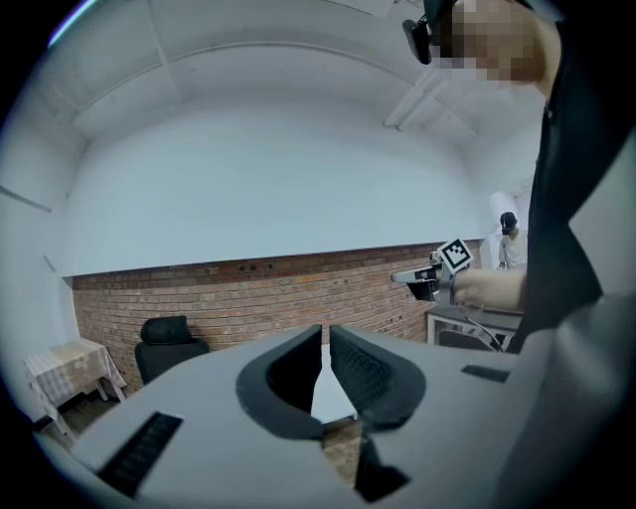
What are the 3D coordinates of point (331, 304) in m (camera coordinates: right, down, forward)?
(0.083, 0.379, 1.066)

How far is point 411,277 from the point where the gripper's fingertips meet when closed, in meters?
0.308

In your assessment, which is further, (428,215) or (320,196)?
(428,215)

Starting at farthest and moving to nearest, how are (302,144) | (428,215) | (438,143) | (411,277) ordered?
(438,143)
(428,215)
(302,144)
(411,277)

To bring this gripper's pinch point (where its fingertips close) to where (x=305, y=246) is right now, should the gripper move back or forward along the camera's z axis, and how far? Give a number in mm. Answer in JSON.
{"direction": "forward", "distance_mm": 816}

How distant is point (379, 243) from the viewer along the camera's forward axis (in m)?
1.076

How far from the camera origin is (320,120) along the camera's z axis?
3.588 ft

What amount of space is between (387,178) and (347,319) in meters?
1.243

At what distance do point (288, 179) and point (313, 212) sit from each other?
0.947ft

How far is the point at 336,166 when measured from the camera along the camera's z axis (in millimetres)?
1063

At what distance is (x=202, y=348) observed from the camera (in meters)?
0.662

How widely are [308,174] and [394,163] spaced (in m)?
0.902

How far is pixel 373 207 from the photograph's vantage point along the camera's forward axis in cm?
110.3

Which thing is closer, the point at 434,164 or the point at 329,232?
the point at 329,232

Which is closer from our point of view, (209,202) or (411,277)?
(411,277)

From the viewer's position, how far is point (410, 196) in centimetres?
124.7

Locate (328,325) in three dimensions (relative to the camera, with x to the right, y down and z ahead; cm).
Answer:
(6.1, 53.3, 103.8)

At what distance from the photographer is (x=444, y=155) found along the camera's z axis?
1647 millimetres

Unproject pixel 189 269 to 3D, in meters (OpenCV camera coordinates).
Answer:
(-0.895, 0.115, 0.834)

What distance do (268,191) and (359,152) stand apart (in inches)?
34.00

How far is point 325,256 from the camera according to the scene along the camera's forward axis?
109.9 cm

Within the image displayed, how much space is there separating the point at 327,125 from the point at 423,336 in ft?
7.440

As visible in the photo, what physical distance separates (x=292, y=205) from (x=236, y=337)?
969mm

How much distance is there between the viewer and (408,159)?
52.61 inches

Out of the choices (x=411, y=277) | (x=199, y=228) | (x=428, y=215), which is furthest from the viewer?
(x=428, y=215)

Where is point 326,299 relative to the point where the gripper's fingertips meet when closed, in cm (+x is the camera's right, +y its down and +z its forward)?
(3.8, 28.6, 95.1)

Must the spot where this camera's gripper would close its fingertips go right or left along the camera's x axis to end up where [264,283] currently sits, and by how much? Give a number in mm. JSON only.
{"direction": "left", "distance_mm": 380}
